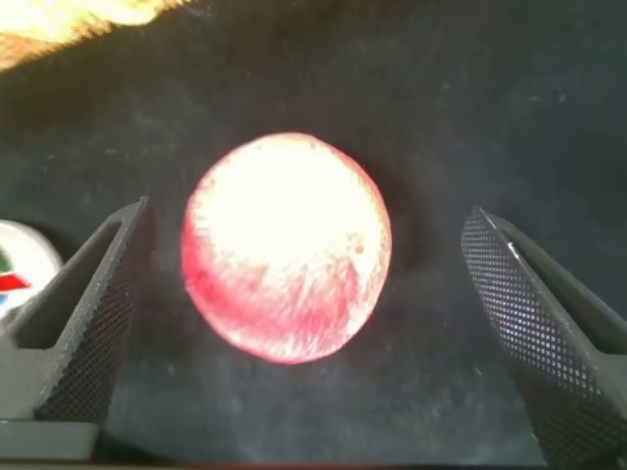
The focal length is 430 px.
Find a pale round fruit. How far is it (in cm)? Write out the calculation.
Location: (286, 240)
Edges: (236, 344), (333, 149)
Size in the image = √((333 - 236)² + (344 - 149)²) = 218 px
Real size ≈ 6.3 cm
Depth = focal length × real size / size in the image = 430 × 6.3 / 218 = 12.4 cm
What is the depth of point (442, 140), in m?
0.16
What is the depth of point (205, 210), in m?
0.12
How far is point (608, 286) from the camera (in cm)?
16.5
